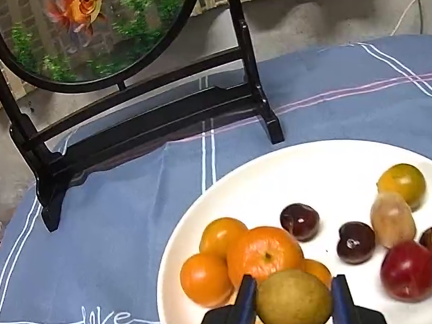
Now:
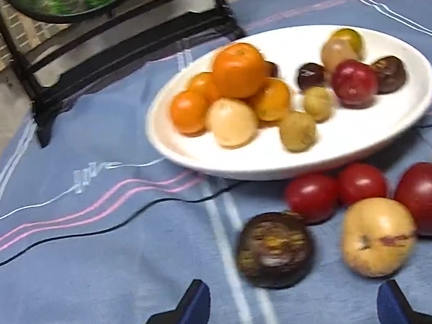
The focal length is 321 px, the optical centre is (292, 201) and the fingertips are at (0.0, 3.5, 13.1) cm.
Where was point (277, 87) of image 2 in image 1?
[312, 283]
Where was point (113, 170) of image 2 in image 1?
out of view
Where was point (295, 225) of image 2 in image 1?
out of view
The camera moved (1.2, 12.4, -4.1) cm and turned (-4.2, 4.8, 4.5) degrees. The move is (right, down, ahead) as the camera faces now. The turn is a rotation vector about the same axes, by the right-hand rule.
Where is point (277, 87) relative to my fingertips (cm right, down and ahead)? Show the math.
Same point in image 1: (312, 283)
Lens distortion: small
With the camera's turn undone = (312, 283) rotated by (4.2, -4.8, -4.5) degrees = (290, 257)
Parallax in y = 257 - 87 = 170 px
Pixels from centre = 257 - 201 = 56 px
Depth = (focal length · move down - pixels from centre · move ahead) / parallax = (321 · 12.4 - 56 · (-4.1)) / 170 = (3980.4 - (-229.6)) / 170 = 4210 / 170 = 24.8 cm
Right of the camera ≈ -1.2 cm
Down from the camera ≈ -9.2 cm
From the fingertips = (right, down, depth) - fingertips = (-1.2, -9.2, 24.8) - (0.0, 3.5, 13.1) = (-1.2, -12.7, 11.7) cm
If I closed now, would that point be between the fingertips? no
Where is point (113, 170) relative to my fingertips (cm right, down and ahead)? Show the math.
Same point in image 1: out of view, so can't triangulate
Estimated depth ≈ 25.3 cm
Right of the camera ≈ -15.9 cm
Down from the camera ≈ -2.8 cm
From the fingertips = (right, down, depth) - fingertips = (-15.9, -2.8, 25.3) - (0.0, 3.5, 13.1) = (-15.9, -6.3, 12.2) cm
If I closed now, would that point be between the fingertips? no
